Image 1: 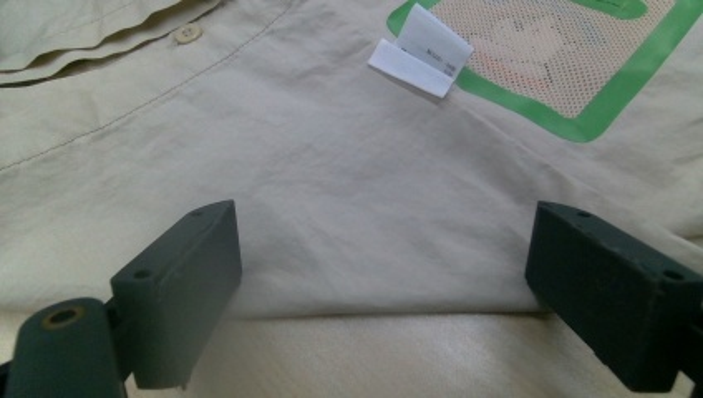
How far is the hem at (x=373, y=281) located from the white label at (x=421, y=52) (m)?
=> 0.080
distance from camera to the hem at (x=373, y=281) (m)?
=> 0.097
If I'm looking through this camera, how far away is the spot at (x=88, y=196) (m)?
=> 0.110
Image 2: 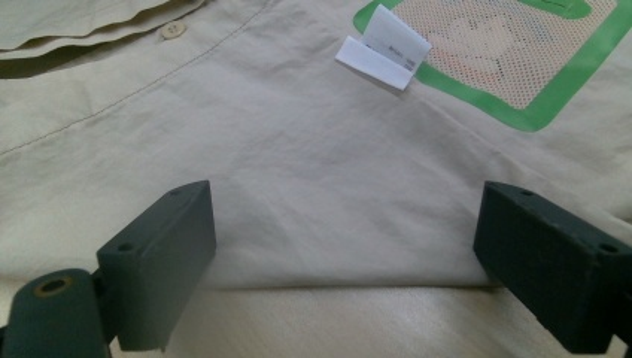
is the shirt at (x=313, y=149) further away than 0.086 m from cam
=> yes
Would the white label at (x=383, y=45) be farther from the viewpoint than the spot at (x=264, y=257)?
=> yes
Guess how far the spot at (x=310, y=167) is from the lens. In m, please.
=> 0.111
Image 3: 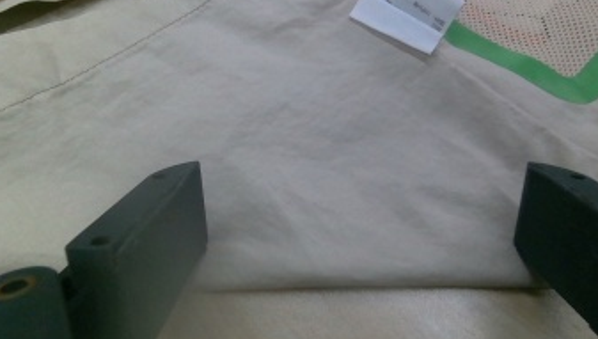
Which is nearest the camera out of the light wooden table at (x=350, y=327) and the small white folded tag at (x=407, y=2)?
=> light wooden table
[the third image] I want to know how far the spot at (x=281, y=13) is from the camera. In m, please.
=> 0.136
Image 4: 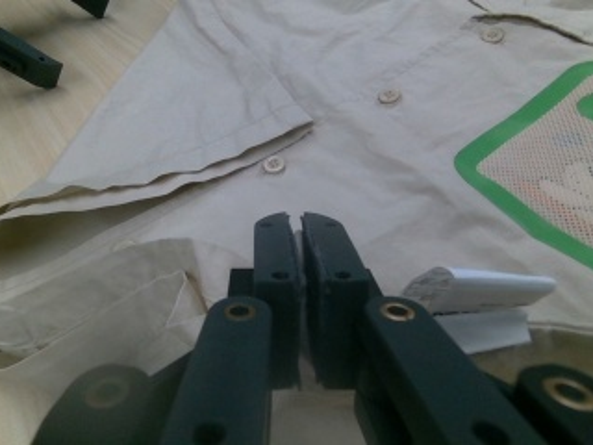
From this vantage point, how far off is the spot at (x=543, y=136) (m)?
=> 0.192
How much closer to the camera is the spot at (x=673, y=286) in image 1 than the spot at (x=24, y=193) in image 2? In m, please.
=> 0.047
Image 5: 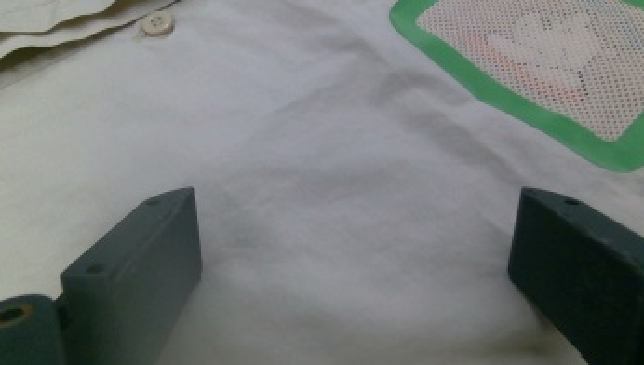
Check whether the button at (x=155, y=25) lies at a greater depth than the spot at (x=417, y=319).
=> yes
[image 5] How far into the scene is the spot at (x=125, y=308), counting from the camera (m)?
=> 0.058
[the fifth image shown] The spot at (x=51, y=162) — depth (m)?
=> 0.113
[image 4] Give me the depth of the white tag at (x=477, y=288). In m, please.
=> 0.094
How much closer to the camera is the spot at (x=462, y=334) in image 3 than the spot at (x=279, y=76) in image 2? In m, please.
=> 0.045
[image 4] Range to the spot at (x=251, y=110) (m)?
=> 0.207
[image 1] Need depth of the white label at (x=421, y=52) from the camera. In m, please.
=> 0.124
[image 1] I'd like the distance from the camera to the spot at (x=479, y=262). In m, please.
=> 0.099
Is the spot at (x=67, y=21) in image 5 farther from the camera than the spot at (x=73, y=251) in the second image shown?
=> yes
